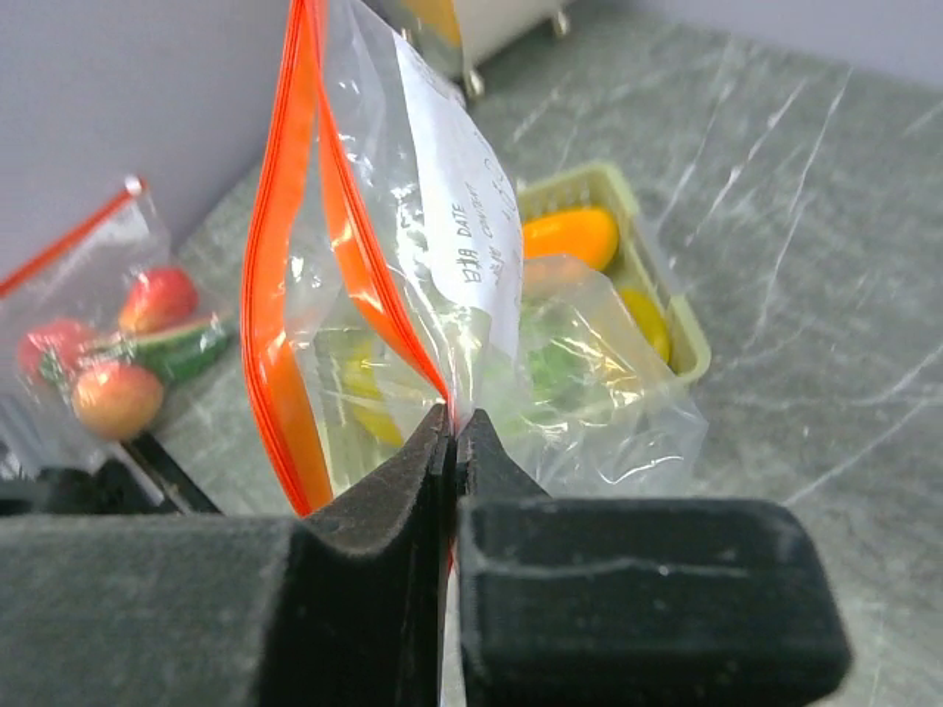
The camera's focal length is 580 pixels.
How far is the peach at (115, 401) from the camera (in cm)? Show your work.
True size ≈ 7.4 cm
Opposite edges: (103, 438), (128, 364)
Size in pixels = √((128 - 103)² + (438 - 364)²) = 78 px
Depth = focal length · true size / size in pixels = 580 · 7.4 / 78 = 55.0 cm
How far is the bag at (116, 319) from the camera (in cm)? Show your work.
True size ≈ 18.0 cm
Opposite edges: (29, 392), (180, 268)
Size in pixels = √((180 - 29)² + (392 - 268)²) = 195 px
Depth = focal length · true size / size in pixels = 580 · 18.0 / 195 = 53.5 cm
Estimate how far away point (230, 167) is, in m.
0.728
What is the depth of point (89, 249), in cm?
59.5
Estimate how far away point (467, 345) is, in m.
0.144
